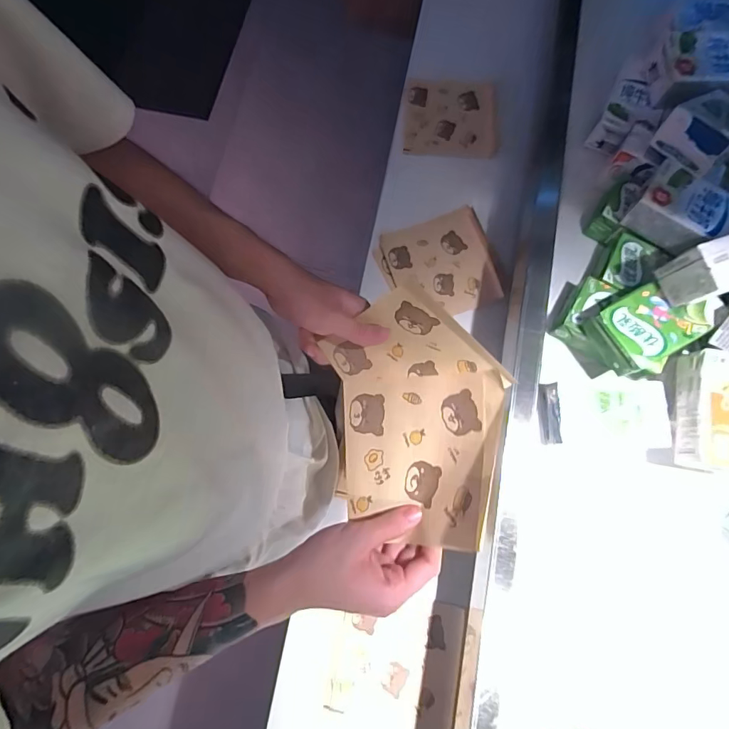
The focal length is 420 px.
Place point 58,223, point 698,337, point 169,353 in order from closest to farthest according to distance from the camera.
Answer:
point 58,223 < point 169,353 < point 698,337

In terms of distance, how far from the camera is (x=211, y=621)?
1.011 ft

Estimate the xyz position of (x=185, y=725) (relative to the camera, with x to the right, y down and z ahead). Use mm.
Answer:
(-599, 1206, 1451)

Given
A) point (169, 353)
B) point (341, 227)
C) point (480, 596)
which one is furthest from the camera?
point (341, 227)

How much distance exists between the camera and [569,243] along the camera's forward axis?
1.679ft

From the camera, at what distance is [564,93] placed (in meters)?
1.06

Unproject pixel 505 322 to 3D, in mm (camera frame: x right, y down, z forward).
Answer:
(205, -63, 617)

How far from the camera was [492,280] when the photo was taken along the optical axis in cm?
61.4

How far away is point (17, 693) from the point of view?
0.924 feet

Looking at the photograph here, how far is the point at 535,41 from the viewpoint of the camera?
1.07 metres

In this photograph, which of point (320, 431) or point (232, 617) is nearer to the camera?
point (232, 617)

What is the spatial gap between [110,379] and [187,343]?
65 millimetres

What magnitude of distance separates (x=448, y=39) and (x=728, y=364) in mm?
1185

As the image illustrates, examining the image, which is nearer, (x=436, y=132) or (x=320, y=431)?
(x=320, y=431)

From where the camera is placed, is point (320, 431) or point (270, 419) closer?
point (270, 419)

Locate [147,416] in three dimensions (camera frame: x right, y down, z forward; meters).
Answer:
(-0.124, 0.029, 0.244)

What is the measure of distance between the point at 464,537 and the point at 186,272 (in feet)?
0.90

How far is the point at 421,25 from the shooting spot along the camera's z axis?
3.813 feet

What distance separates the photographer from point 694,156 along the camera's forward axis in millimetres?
420

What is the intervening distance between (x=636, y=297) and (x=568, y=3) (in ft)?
3.12

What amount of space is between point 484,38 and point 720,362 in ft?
3.70

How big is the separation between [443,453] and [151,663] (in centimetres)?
25.8

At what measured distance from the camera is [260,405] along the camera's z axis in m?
0.35
